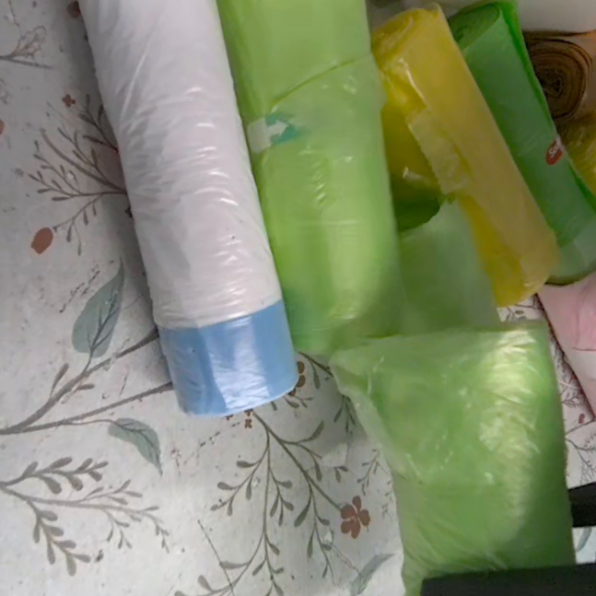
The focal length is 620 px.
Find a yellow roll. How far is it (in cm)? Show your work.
Pixel: (447, 148)
Endpoints: (380, 28), (517, 300)
Apparent size = sqrt((517 - 380)^2 + (300 - 28)^2) = 305 px
True size: about 13.3 cm
Distance from the camera = focal length * true size / apparent size = 620 * 13.3 / 305 = 27.0 cm
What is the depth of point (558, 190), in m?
0.311
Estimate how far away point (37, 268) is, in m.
0.197
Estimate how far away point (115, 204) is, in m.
0.213
